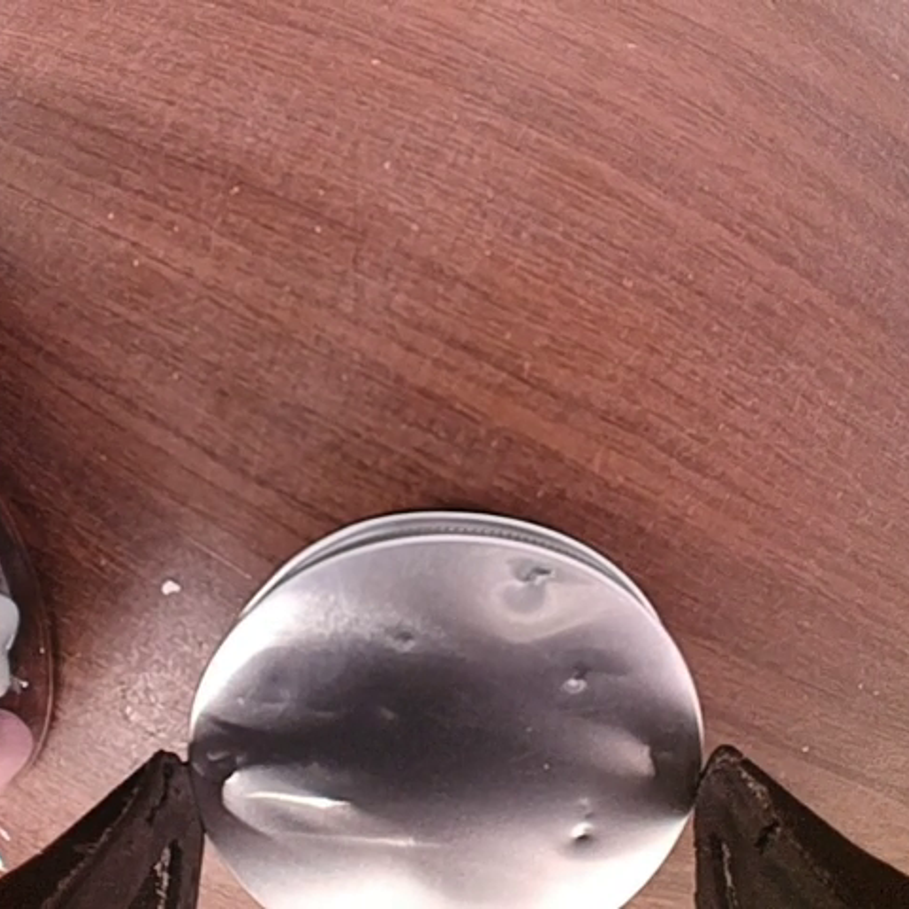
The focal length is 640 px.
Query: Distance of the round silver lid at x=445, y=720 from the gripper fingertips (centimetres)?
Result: Approximately 1.6 cm
